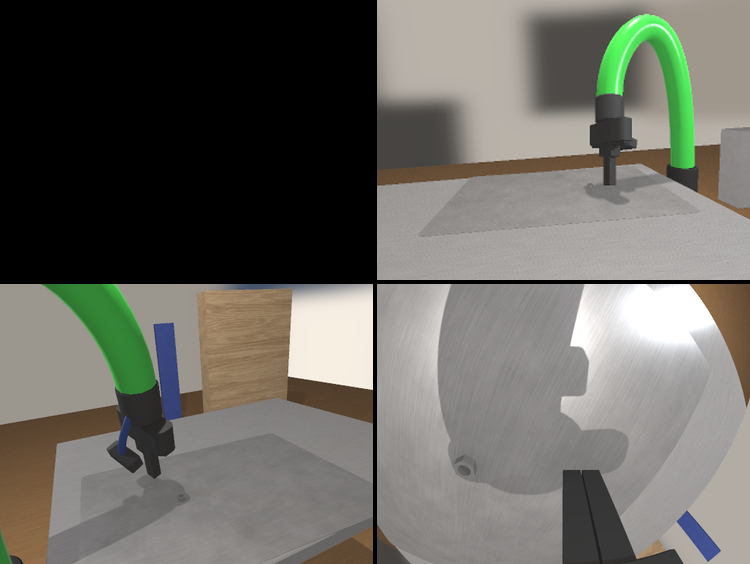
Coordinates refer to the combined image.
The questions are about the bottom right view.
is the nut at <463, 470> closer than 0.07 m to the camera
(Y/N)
N
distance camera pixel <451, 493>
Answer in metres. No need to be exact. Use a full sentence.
Relative to the camera, pixel <451, 493> sits at a depth of 0.12 m.
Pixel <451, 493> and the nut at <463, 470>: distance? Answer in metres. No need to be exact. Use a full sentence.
In the real scene, pixel <451, 493> and the nut at <463, 470> are separated by 0.04 m, point to point.
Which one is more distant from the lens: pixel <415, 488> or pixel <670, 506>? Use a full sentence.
Seen from the camera, of pixel <415, 488> and pixel <670, 506> the further one is pixel <670, 506>.
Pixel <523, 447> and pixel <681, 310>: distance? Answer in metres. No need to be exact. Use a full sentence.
Pixel <523, 447> and pixel <681, 310> sit about 0.19 m from each other.
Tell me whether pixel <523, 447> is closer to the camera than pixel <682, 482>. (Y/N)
Y
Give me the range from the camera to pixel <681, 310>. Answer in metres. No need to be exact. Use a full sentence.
The z-distance from the camera to pixel <681, 310> is 0.09 m.
